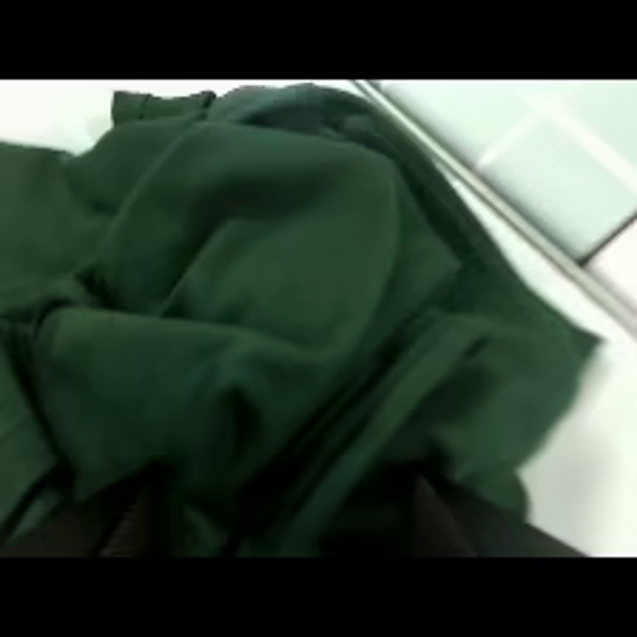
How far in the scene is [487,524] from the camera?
0.149 m

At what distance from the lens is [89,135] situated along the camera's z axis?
325mm

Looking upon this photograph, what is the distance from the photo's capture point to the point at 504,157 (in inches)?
10.80

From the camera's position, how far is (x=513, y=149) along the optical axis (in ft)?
0.898

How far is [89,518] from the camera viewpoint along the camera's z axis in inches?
6.17
